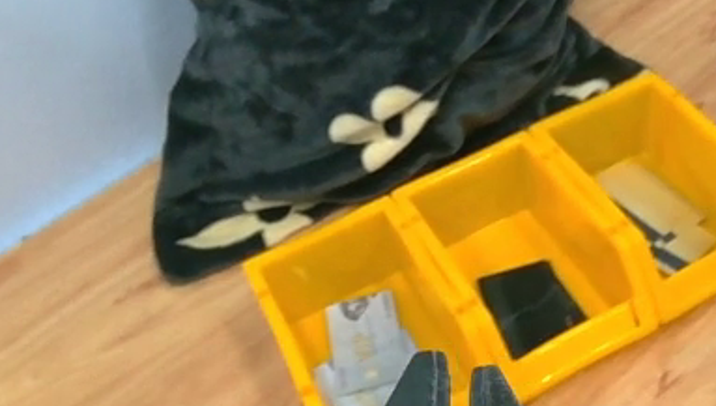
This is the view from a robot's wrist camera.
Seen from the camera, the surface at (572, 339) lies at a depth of 531 mm.
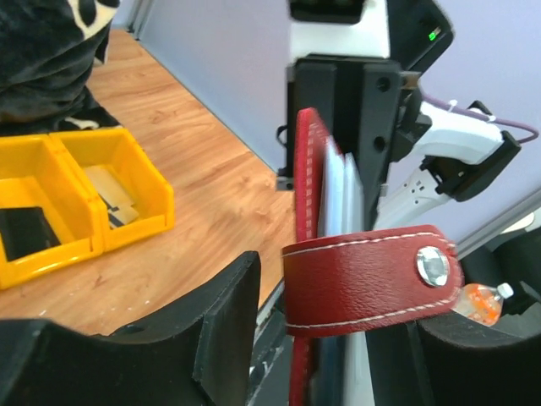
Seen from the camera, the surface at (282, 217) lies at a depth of 839 mm.
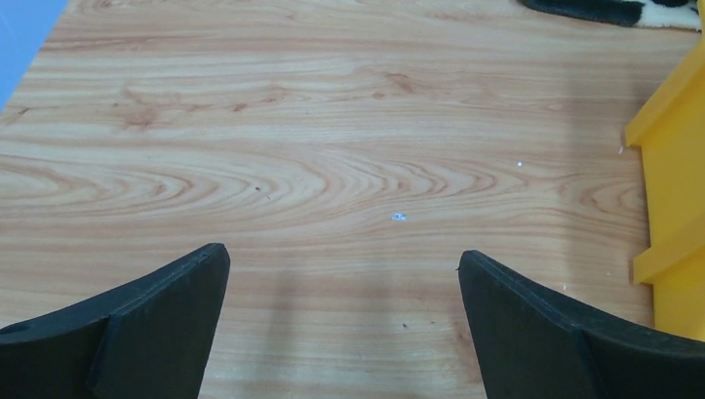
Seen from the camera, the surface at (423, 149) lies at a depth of 264 mm.
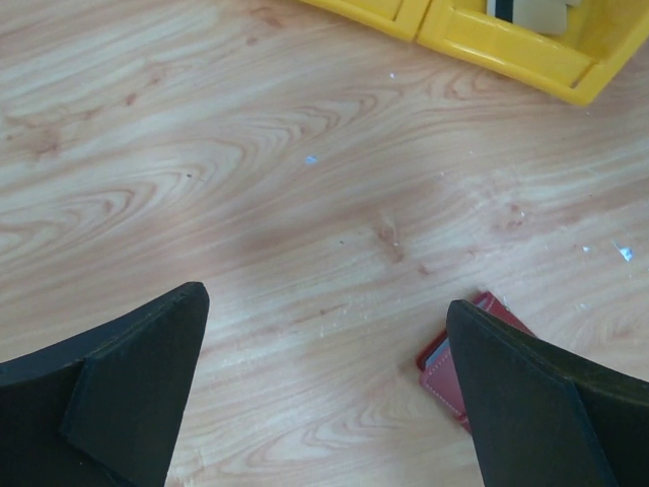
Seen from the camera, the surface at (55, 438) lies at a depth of 75 mm.
